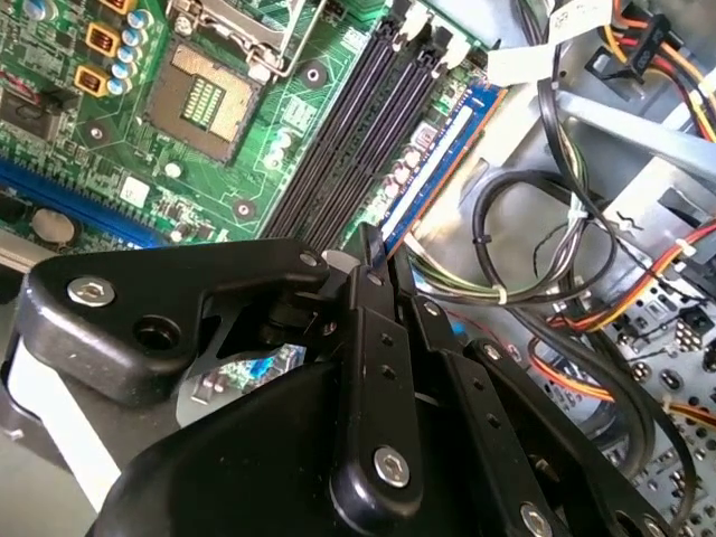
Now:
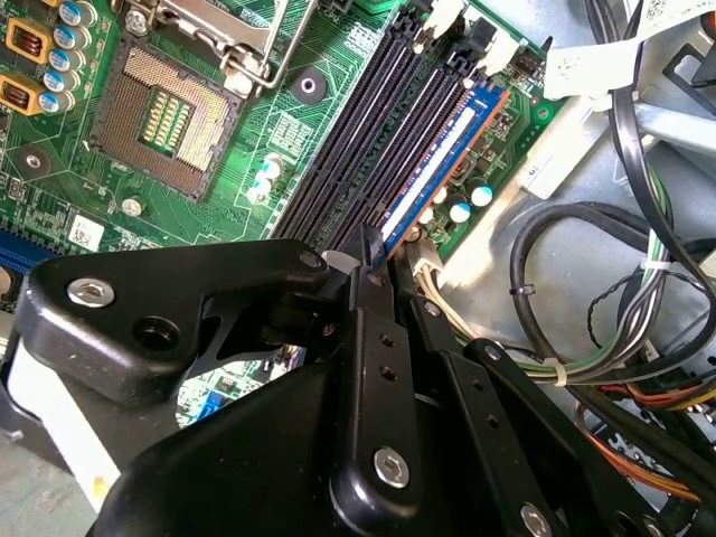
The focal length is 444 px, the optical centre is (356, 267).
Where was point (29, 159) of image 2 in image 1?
[93, 131]
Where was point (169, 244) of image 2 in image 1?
[200, 202]
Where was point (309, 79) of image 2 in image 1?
[313, 70]
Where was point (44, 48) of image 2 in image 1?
[113, 45]
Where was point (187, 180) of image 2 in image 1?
[217, 149]
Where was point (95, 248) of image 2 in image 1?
[141, 205]
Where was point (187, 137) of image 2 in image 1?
[218, 114]
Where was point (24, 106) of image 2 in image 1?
[95, 90]
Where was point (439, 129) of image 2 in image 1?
[413, 110]
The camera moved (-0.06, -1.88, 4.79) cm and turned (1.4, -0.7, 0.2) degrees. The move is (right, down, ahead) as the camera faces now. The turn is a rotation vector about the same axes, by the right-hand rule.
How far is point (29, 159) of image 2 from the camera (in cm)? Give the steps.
Same point in image 1: (93, 131)
Lens distortion: small
Without the rotation = (93, 131) rotated by (-1.4, 0.7, -0.2) degrees = (102, 145)
Disparity in x = 102 - 29 = 73 px
Pixels from centre = 102 - 356 = -254 px
Depth = (focal length * move right - pixels from centre * move ahead) / disparity = (444 * (-0.06) - (-254) * 4.79) / 73 = (-26.64 - (-1216.66)) / 73 = 1190.02 / 73 = 16.3 cm
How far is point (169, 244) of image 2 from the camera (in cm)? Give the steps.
Same point in image 1: (200, 202)
Lens distortion: small
Without the rotation = (200, 202) rotated by (-1.4, 0.7, -0.2) degrees = (206, 214)
Disparity in x = 206 - 169 = 37 px
Pixels from centre = 206 - 356 = -150 px
Depth = (focal length * move right - pixels from centre * move ahead) / disparity = (444 * (-0.06) - (-150) * 4.79) / 37 = (-26.64 - (-718.5)) / 37 = 691.86 / 37 = 18.7 cm
